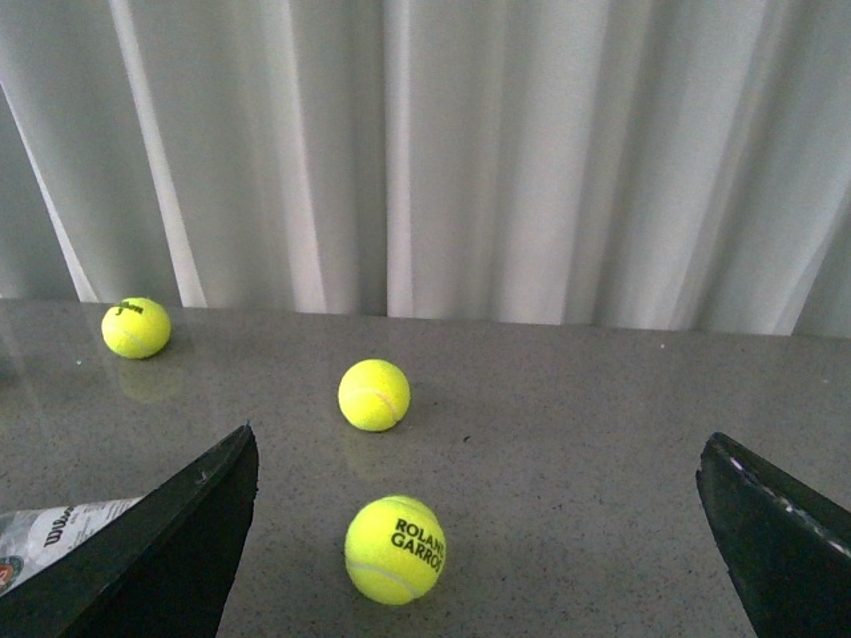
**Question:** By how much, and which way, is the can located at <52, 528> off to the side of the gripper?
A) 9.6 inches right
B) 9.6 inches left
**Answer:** B)

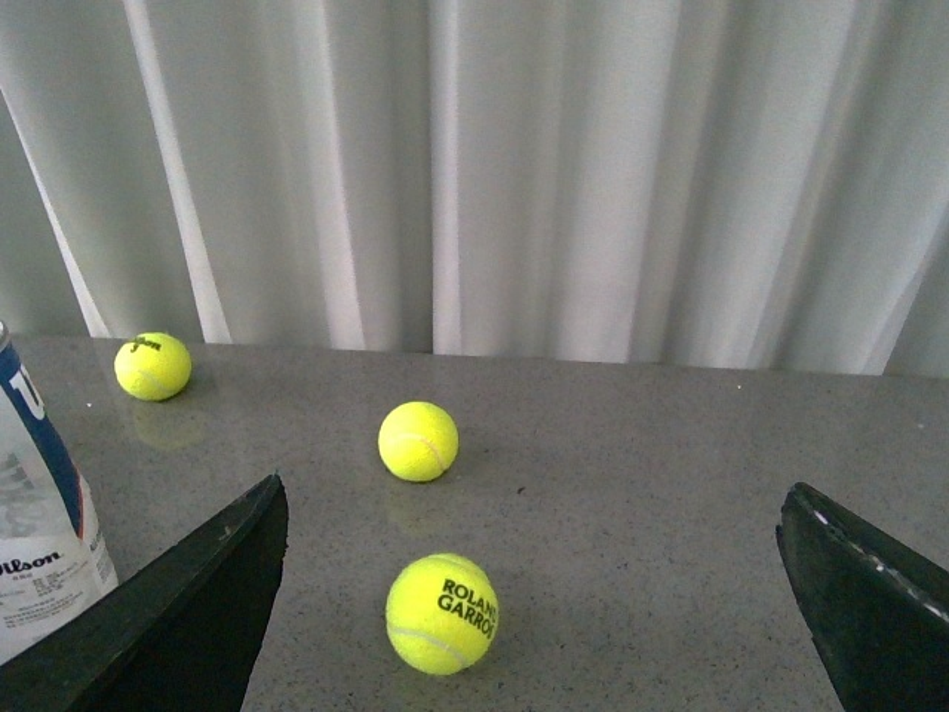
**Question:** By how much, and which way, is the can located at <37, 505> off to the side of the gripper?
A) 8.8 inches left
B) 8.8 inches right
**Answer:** A)

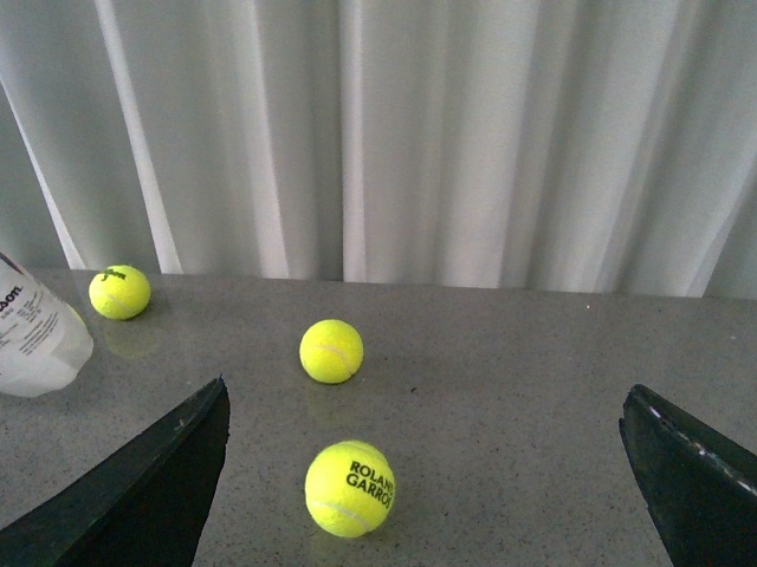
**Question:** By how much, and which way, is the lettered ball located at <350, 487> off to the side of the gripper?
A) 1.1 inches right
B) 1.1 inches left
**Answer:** B)

